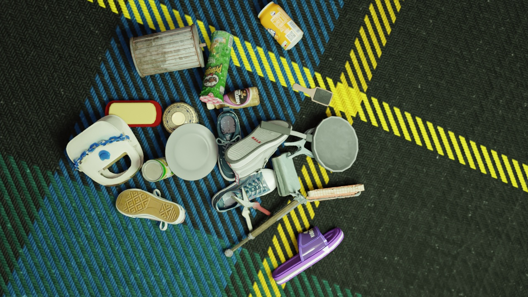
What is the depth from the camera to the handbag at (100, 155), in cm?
114.6
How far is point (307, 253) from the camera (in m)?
1.166
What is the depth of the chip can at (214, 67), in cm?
116.8
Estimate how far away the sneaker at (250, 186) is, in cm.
119.9
